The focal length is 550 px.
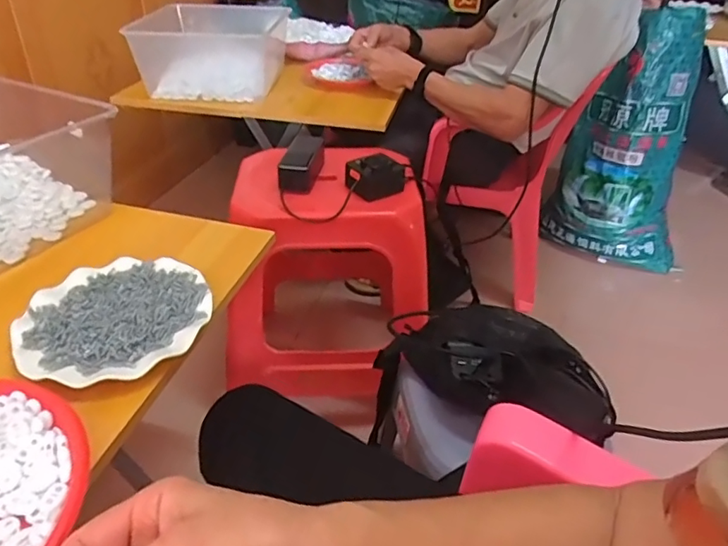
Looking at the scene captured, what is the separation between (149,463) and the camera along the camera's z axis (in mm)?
1008

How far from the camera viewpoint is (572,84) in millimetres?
1111

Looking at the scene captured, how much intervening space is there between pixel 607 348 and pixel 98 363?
1276mm

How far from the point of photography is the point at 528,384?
704 millimetres

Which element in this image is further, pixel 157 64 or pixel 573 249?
pixel 573 249

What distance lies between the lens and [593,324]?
4.785ft

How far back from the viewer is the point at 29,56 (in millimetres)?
1193

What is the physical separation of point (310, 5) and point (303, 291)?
1004 millimetres

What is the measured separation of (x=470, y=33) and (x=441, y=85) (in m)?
0.318

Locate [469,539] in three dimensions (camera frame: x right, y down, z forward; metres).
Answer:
(0.059, 0.148, 0.319)

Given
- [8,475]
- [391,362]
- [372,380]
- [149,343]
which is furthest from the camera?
[372,380]

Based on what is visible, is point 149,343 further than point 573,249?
No

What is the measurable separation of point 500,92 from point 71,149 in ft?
2.379

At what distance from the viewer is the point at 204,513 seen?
10.37 inches

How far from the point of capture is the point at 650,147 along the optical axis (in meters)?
1.319

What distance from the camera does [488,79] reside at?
3.598ft

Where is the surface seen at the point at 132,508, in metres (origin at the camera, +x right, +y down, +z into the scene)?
(-0.114, 0.115, 0.275)

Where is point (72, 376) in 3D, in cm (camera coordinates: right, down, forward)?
(-25.9, 9.1, 49.1)

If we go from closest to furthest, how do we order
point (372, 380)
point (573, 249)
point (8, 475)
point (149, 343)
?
point (8, 475) < point (149, 343) < point (372, 380) < point (573, 249)

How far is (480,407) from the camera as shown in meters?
0.732

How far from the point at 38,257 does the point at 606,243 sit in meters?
1.311

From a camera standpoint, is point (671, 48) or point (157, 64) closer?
point (157, 64)

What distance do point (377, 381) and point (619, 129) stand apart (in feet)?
2.919
